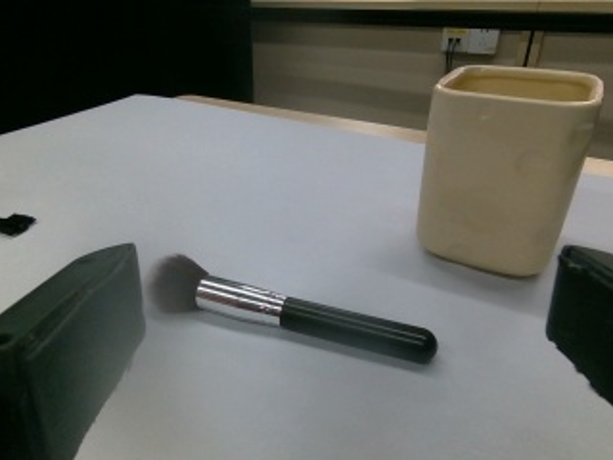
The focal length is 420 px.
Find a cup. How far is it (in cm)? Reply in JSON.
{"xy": [510, 167], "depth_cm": 21.8}
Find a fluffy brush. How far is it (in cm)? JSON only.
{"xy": [301, 315], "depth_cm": 21.6}
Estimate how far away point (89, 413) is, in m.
0.071
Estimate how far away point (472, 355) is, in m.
0.206
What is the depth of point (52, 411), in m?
0.062
